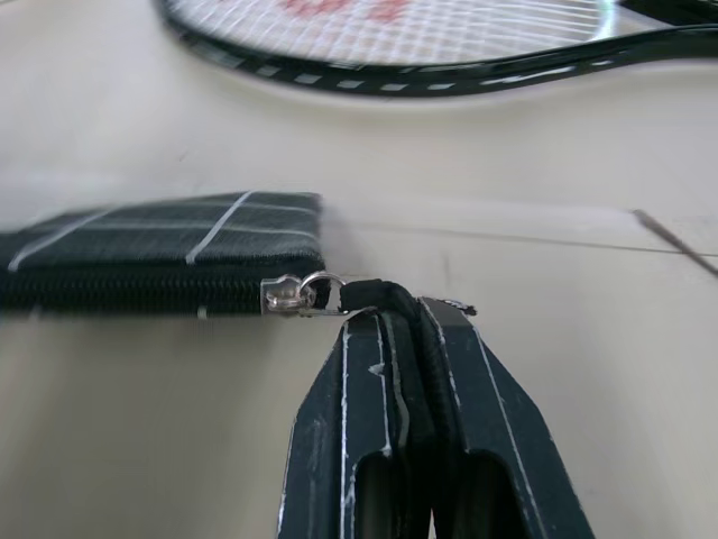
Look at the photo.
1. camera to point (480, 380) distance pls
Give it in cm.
6.4 centimetres
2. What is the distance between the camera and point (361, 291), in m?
0.088 metres
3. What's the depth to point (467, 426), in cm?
5.8 centimetres
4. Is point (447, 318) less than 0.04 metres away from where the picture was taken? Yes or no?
no
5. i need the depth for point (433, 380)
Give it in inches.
2.6 inches
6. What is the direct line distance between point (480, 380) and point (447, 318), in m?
0.015 metres
